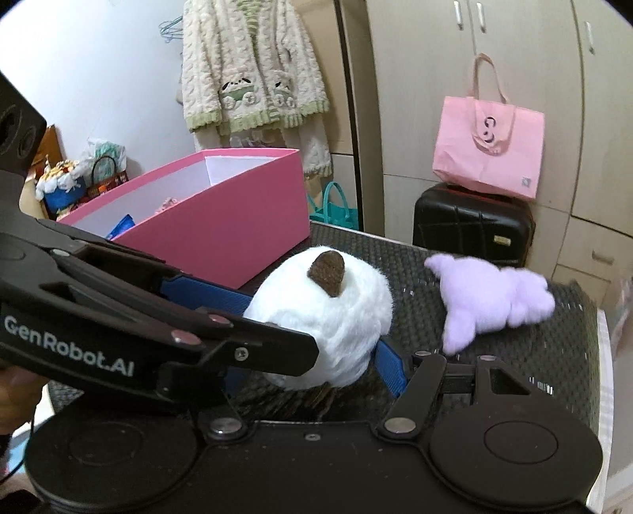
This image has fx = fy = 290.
Measure how much further back the spot at pixel [501, 140] is relative to the spot at pixel [181, 274]. Answer in a sentence.
Answer: The depth gap between the spot at pixel [181, 274] and the farther spot at pixel [501, 140] is 475 millimeters.
How far away from the viewer does the spot at pixel [164, 169] sit? Answer in a sentence.
Answer: The distance between the lens and the spot at pixel [164, 169] is 375 millimeters.
Please determine how far apart the spot at pixel [501, 140] and the spot at pixel [525, 132] are. Answer in a sentence.
Answer: In the real scene, the spot at pixel [501, 140] and the spot at pixel [525, 132] are separated by 80 millimeters, point to point.
How much distance lies between the spot at pixel [164, 169] and the spot at pixel [97, 94], point to point? Answer in a sentence.
Answer: A straight line from the spot at pixel [164, 169] to the spot at pixel [97, 94] would be 1211 millimeters long.
How much further from the lens than the spot at pixel [258, 415] is the spot at pixel [525, 132]? Answer in a sentence.
Answer: The range offset of the spot at pixel [525, 132] beyond the spot at pixel [258, 415] is 389 millimeters.
